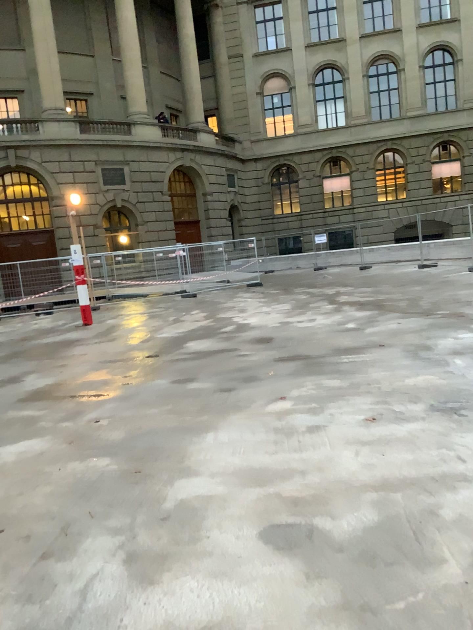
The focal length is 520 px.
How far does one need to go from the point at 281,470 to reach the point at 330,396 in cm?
153

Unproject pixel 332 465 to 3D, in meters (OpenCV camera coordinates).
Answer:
(0.55, 0.89, 2.97)

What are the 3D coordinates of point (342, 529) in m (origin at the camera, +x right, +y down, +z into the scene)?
(0.47, 0.97, 2.30)

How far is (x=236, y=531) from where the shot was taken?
237cm

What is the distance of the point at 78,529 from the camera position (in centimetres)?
255

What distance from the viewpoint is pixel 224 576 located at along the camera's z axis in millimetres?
2070

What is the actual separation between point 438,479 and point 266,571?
109 cm

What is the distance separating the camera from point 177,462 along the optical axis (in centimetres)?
325

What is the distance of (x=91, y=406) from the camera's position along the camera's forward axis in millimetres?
4820

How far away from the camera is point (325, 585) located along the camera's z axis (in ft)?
6.38

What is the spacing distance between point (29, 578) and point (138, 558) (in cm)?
45

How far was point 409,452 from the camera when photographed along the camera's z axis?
302cm

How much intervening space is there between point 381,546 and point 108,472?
1724 mm

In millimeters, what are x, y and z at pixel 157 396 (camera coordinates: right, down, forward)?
(-731, 830, 4930)

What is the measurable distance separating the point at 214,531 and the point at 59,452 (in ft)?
5.48

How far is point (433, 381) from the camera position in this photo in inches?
177

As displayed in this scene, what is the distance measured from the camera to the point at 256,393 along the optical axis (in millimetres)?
4711
